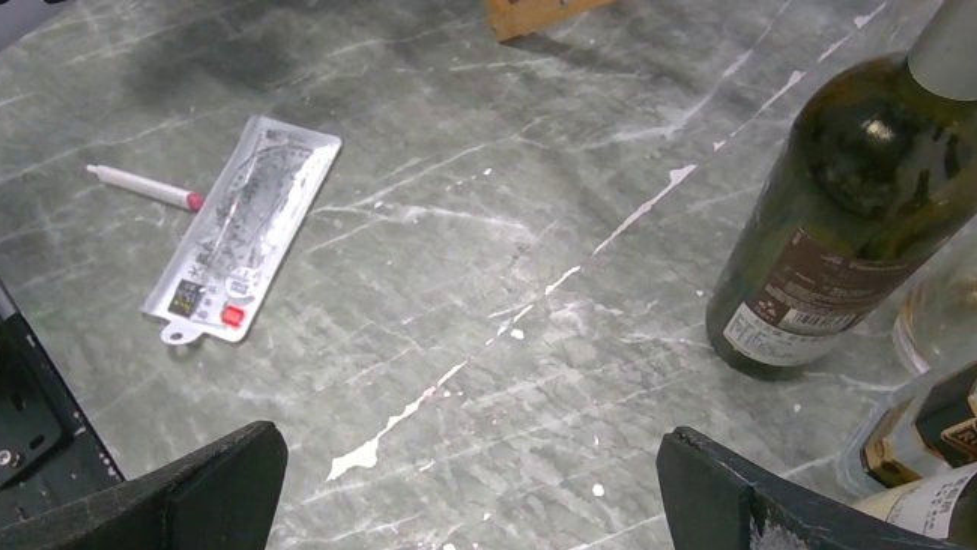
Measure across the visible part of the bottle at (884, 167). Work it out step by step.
Physical size ~ 7.2 cm
Endpoints: (816, 95), (949, 235)
Size in pixels = sqrt((949 - 816)**2 + (235 - 95)**2) = 193 px
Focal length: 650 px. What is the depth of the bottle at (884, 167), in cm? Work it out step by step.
Depth = focal length * physical size / size in pixels = 650 * 7.2 / 193 = 24.2 cm
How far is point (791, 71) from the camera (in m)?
0.48
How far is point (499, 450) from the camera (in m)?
0.40
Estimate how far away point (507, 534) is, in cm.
38.7
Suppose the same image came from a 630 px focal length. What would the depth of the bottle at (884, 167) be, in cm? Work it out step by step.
Depth = focal length * physical size / size in pixels = 630 * 7.2 / 193 = 23.5 cm
